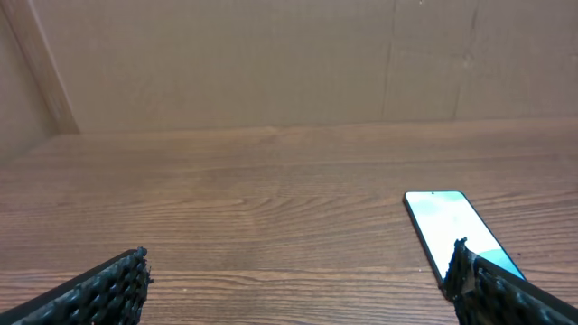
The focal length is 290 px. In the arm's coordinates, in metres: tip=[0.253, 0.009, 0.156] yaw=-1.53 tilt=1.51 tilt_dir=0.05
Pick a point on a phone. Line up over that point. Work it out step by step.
Phone: at (446, 219)
Where the gripper would land: below the picture
Offset right in the picture ≈ 0.174 m
Offset up in the picture ≈ 0.196 m
Picture right, in the arm's axes = (cos(yaw), sin(yaw)) = (cos(-1.53), sin(-1.53)) = (0.041, -0.999)
Picture up, in the arm's axes = (-sin(yaw), cos(yaw)) = (0.999, 0.041)
Move = offset right × picture right + offset up × picture up = 0.174 × (0.041, -0.999) + 0.196 × (0.999, 0.041) = (0.203, -0.166) m
New position = tip + move = (0.253, 0.009) + (0.203, -0.166) = (0.456, -0.157) m
Distance to move = √(0.203² + (-0.166)²) = 0.262 m
Lined up before moving (within 0.02 m)? 0.262 ≥ 0.02, so no
